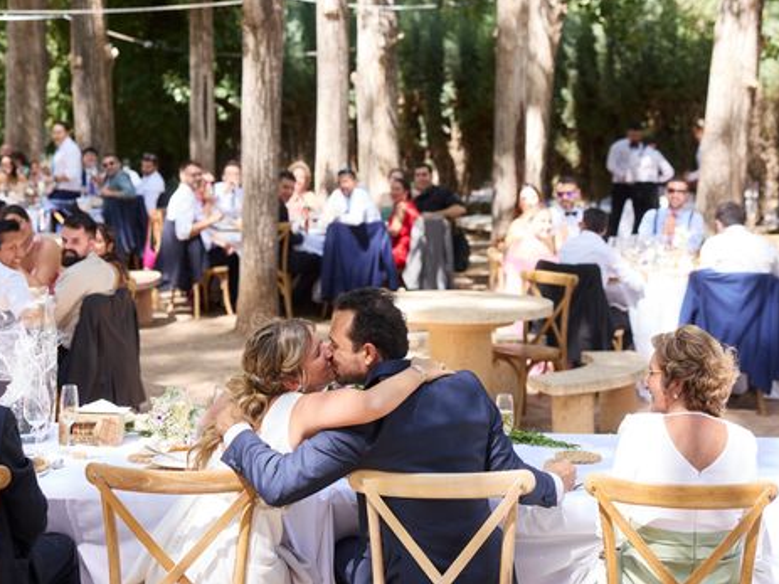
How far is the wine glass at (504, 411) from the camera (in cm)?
485.5
